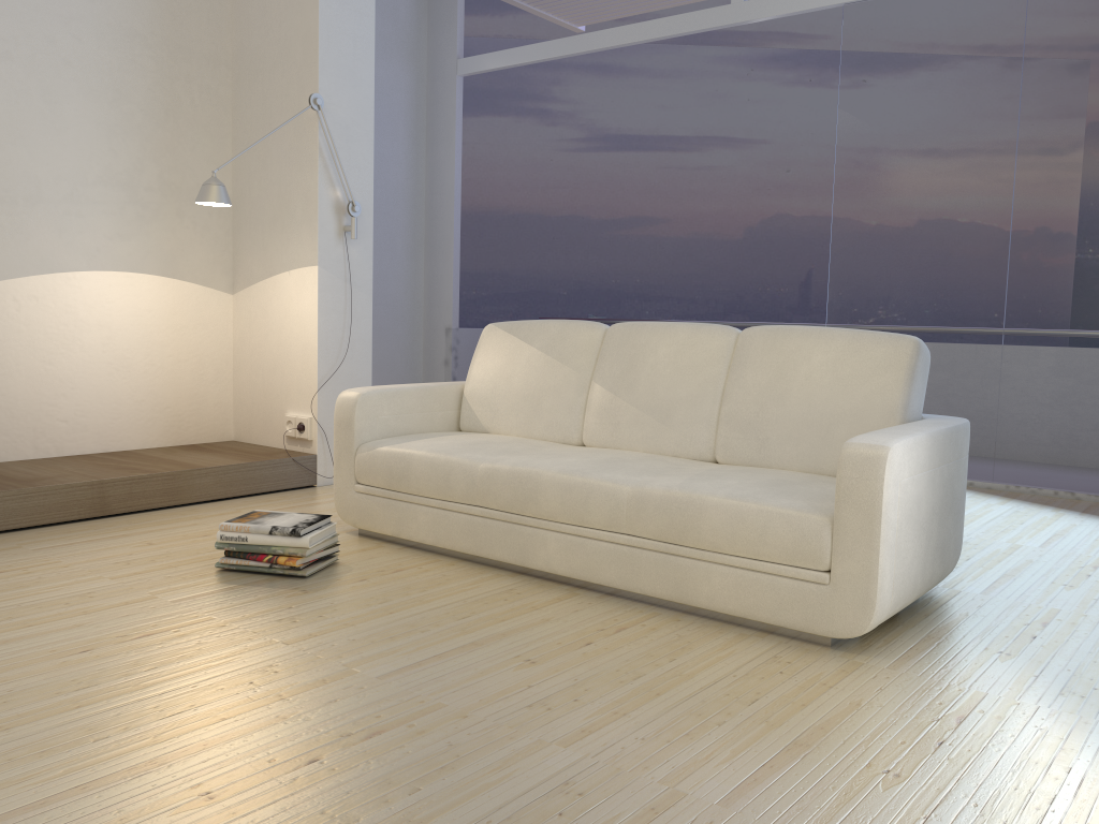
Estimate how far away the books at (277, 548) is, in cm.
321.7
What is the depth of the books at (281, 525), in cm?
321.2
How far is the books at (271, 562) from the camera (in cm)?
322.3
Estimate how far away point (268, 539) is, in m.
3.195
